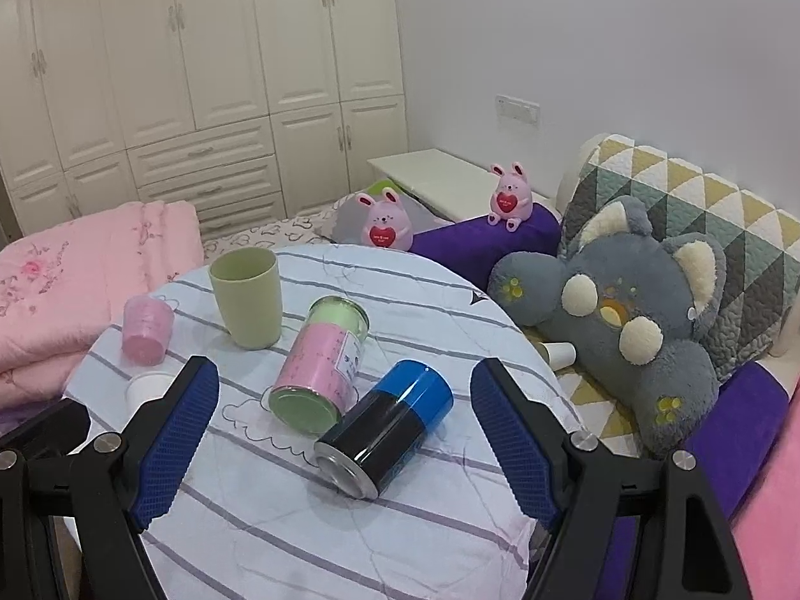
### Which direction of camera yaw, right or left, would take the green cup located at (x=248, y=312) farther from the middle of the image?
Right.

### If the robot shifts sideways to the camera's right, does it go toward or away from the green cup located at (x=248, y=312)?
Away from.

